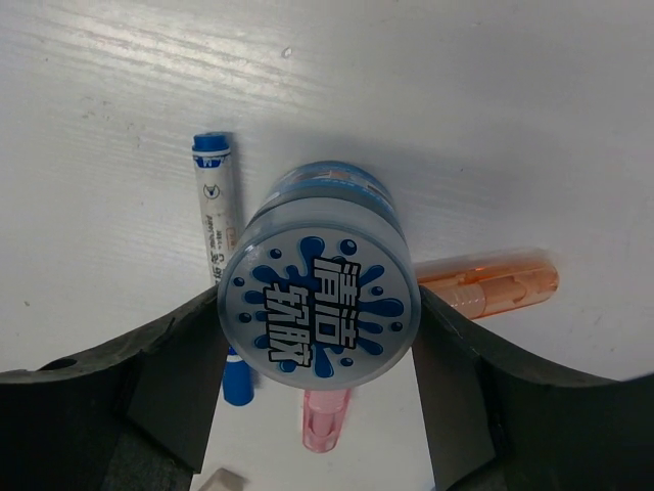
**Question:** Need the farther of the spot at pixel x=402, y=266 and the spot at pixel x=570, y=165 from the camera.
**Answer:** spot at pixel x=570, y=165

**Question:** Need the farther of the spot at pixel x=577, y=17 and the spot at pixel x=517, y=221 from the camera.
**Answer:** spot at pixel x=517, y=221

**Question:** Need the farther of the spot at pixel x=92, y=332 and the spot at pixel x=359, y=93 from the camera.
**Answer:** spot at pixel x=92, y=332

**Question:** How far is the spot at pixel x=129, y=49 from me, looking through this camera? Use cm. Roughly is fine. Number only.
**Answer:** 16

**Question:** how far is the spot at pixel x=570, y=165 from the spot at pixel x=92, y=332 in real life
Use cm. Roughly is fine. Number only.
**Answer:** 25

